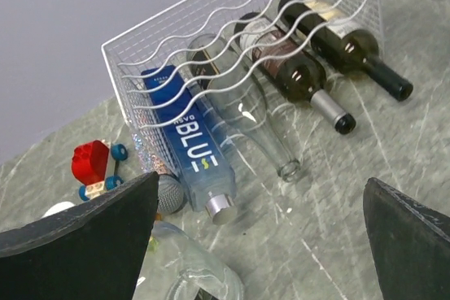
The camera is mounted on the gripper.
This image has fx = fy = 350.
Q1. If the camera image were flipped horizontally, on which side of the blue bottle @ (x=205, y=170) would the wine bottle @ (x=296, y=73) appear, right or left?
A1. Left

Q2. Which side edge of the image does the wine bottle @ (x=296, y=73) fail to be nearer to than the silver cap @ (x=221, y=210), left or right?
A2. Left

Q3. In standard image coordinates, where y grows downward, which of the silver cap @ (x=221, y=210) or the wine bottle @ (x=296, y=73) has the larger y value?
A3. The silver cap

